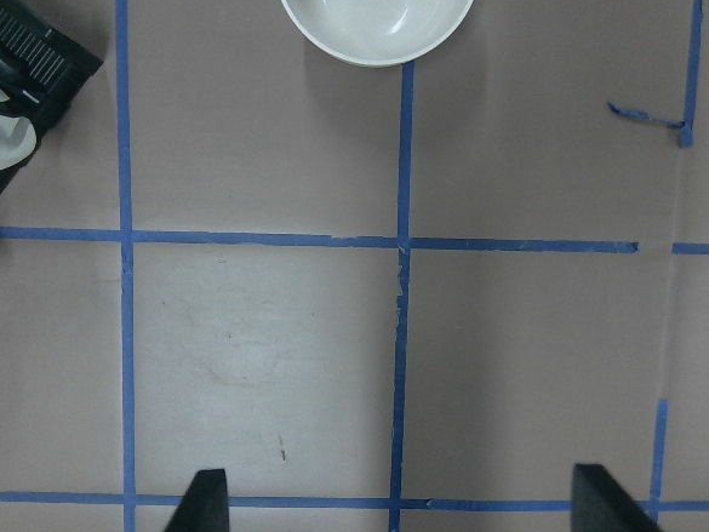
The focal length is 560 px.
Question: Is distance camera to the spot at pixel <365, 219> smaller than 300 mm?
Answer: no

Question: Is distance camera to the spot at pixel <298, 358> smaller than 900 mm?
Answer: yes

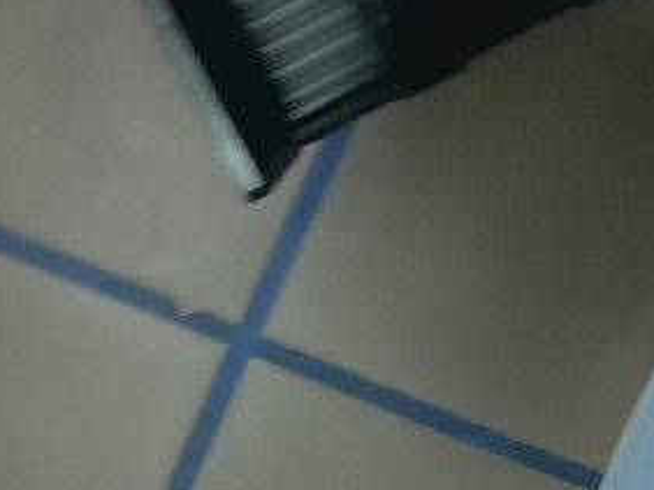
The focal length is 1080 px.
Question: Is distance camera to the spot at pixel <226, 340> smaller than 800 mm?
Answer: yes

Question: Is distance camera to the spot at pixel <270, 247> smaller than 860 mm?
Answer: yes

